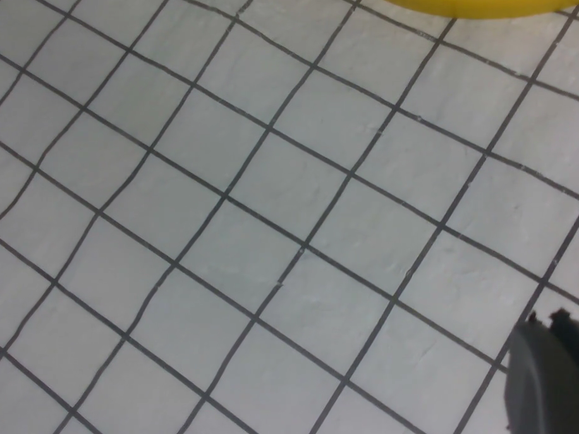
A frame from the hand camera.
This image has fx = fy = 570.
Work out how far the spot at (469, 302) is from the camera's viewpoint. I need it in centimeters. Just the number.

24.2

Please compute the straight-line distance between the spot at (469, 302) and the spot at (270, 126). I need it in centimeters. Just the number.

12.9

Estimate the distance from the camera to the spot at (277, 160). I need it in centimeters. Just the number.

28.4

Give me the direct distance from the spot at (277, 160) to the spot at (360, 229). I need it in centimeters. Just the number.

5.5

